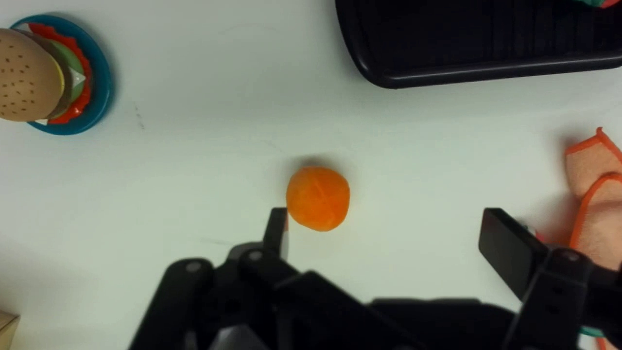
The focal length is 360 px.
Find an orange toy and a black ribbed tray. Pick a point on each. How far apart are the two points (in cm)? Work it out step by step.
Orange toy: pixel (318, 187), depth ≈ 29.6 cm
Black ribbed tray: pixel (422, 42), depth ≈ 30.7 cm
Gap in the image plane ≈ 15.4 cm
Depth gap = 30.7 - 29.6 = 1.1 cm
Straight-line distance = √(gap in the image plane² + depth gap²) = √(15.4² + 1.1²) = 15.4 cm
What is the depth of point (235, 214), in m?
0.340
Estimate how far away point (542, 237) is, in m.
0.342
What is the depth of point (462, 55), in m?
0.307
